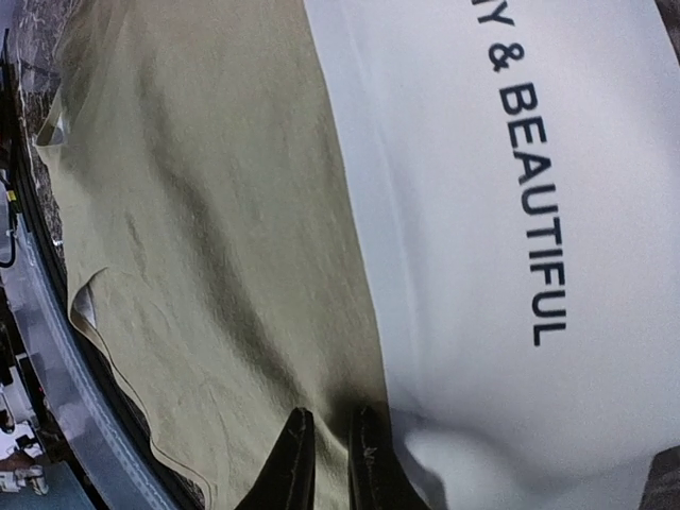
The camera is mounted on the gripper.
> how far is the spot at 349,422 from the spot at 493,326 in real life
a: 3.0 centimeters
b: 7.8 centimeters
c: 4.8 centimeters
c: 4.8 centimeters
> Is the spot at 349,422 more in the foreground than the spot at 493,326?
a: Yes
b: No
b: No
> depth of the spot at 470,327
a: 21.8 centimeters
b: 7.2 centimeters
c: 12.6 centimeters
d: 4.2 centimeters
b: 7.2 centimeters
